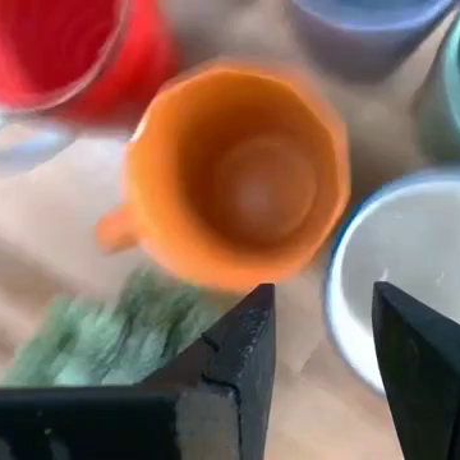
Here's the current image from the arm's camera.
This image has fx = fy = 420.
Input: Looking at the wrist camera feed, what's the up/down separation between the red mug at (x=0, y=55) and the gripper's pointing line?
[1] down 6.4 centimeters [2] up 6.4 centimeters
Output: 2
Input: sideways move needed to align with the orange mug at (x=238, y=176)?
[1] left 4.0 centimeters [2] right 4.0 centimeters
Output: 1
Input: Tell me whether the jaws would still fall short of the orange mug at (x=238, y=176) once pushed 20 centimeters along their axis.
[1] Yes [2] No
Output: 2
